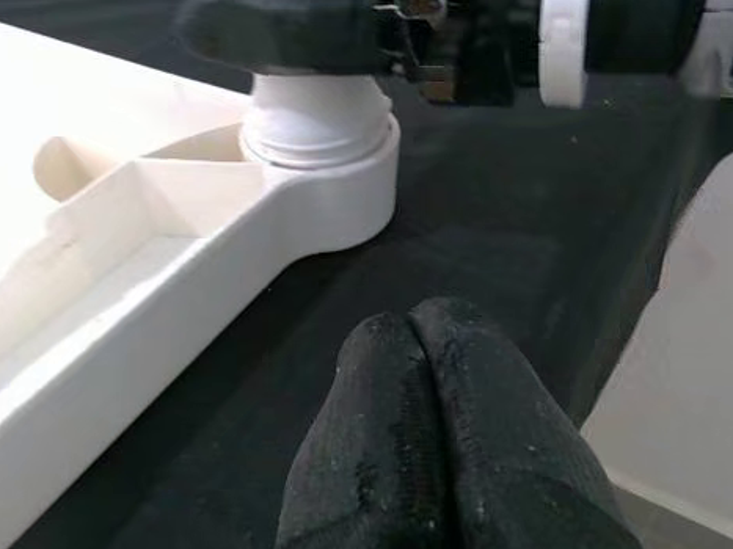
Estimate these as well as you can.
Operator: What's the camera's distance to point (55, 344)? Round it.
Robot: 22 cm
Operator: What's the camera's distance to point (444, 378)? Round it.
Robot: 7 cm
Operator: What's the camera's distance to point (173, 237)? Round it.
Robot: 25 cm
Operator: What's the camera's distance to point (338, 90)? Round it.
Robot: 20 cm
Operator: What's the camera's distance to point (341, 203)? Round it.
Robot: 22 cm
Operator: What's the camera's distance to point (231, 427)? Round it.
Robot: 19 cm
